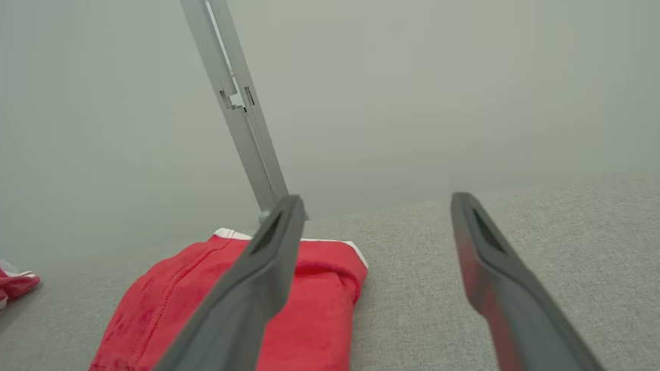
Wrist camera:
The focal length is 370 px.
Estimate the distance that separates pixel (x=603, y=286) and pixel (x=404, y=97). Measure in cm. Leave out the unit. 47.3
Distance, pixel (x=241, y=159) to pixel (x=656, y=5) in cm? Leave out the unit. 78.4
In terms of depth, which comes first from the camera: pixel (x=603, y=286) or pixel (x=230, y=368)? pixel (x=230, y=368)
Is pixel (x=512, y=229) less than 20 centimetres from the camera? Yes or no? no
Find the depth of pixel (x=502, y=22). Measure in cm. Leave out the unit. 58.5
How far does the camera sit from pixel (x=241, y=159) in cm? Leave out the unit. 76.7
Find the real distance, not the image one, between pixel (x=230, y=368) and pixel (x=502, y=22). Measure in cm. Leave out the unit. 67.4
